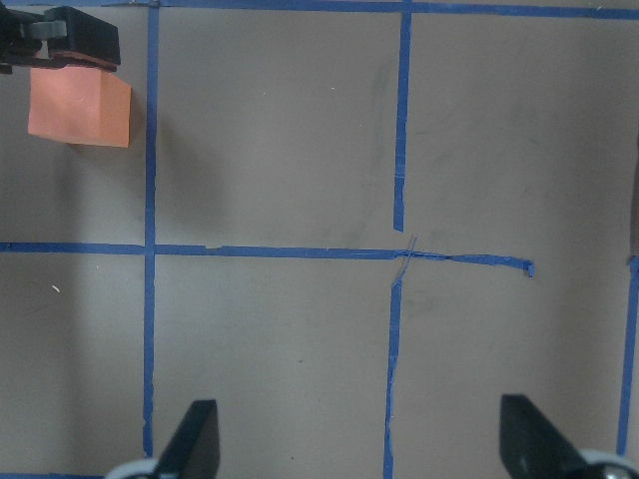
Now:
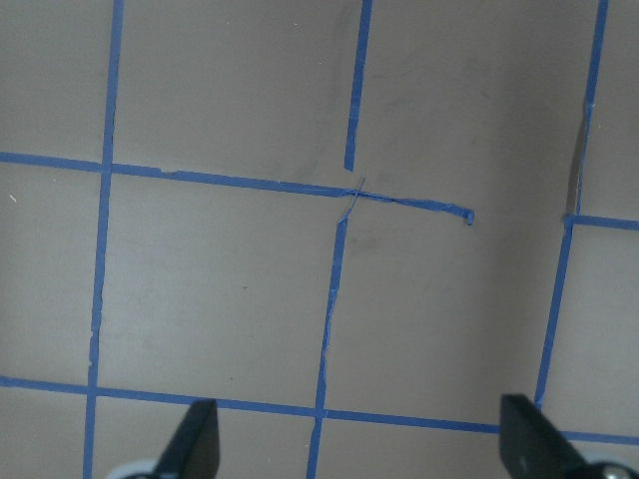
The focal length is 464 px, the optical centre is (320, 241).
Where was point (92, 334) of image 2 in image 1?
[144, 423]
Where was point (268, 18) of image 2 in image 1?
[304, 85]
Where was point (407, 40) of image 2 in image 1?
[448, 94]
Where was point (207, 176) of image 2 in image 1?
[253, 249]
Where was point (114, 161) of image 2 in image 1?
[157, 242]
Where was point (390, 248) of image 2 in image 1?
[449, 308]
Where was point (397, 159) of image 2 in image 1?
[449, 215]
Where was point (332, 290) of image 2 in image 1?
[392, 357]
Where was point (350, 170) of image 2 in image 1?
[401, 230]
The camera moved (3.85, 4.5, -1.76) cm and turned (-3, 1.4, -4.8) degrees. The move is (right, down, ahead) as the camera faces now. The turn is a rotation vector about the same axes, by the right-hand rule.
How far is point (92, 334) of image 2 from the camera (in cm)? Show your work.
Same point in image 1: (144, 423)
Lens distortion: small
Corrected for the turn = (144, 423) rotated by (3, -1.4, 4.8) degrees = (121, 382)
Parallax in y = 382 - 334 = 48 px
Pixels from centre = 382 - 241 = 141 px
Depth = (focal length * move down - pixels from centre * move ahead) / parallax = (464 * 4.5 - 141 * (-1.76)) / 48 = (2088 - (-248.16)) / 48 = 2336.16 / 48 = 48.7 cm
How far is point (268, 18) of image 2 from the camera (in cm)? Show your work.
Same point in image 1: (304, 85)
Lens distortion: small
Corrected for the turn = (304, 85) rotated by (3, -1.4, 4.8) degrees = (307, 56)
Parallax in x = 307 - 268 = 39 px
Pixels from centre = 307 - 320 = -13 px
Depth = (focal length * move right - pixels from centre * move ahead) / parallax = (464 * 3.85 - (-13) * (-1.76)) / 39 = (1786.4 - 22.88) / 39 = 1763.52 / 39 = 45.2 cm
